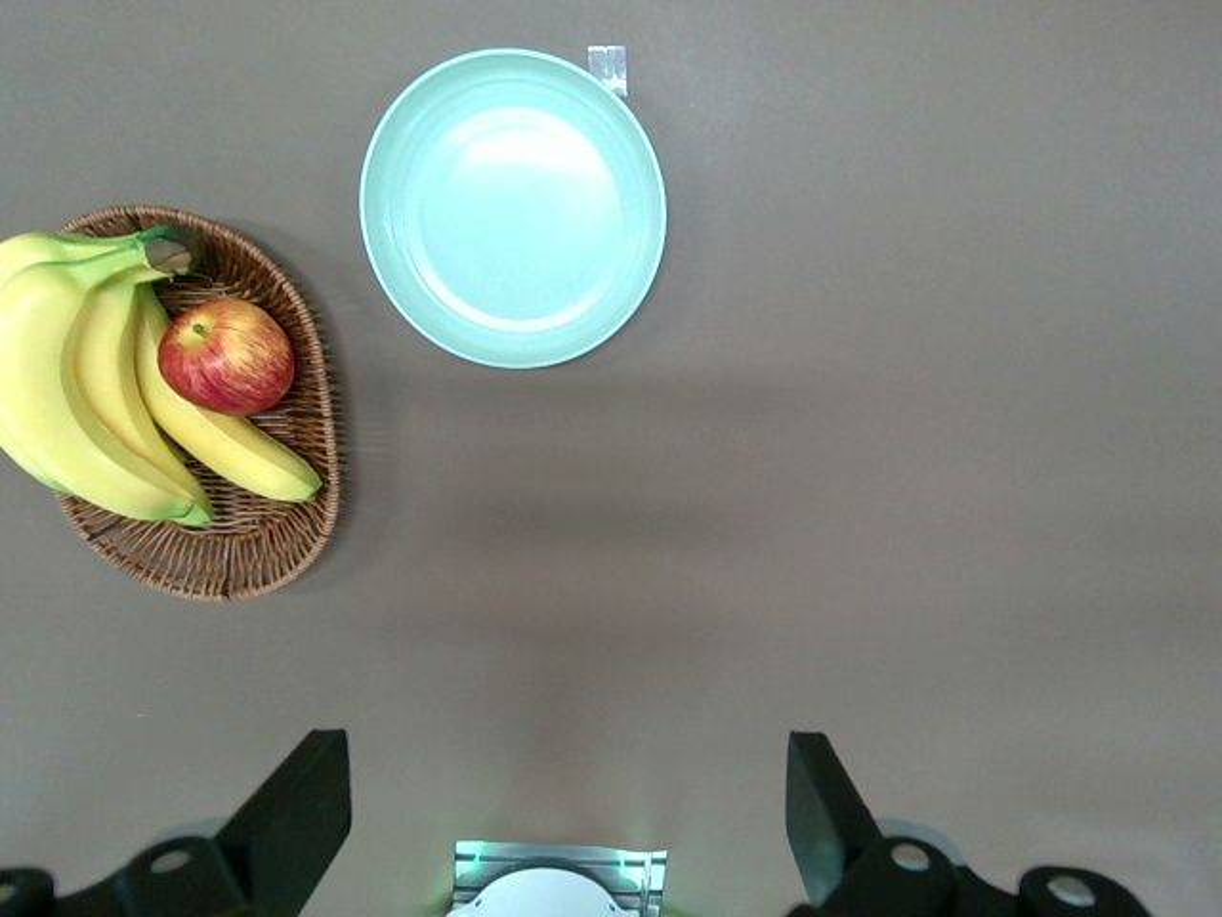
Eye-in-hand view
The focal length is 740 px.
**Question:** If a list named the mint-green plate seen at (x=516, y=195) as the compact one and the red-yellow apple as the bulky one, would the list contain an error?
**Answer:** yes

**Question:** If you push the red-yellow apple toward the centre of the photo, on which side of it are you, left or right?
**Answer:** left

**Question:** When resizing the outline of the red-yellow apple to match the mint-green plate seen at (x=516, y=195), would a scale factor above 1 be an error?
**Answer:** no

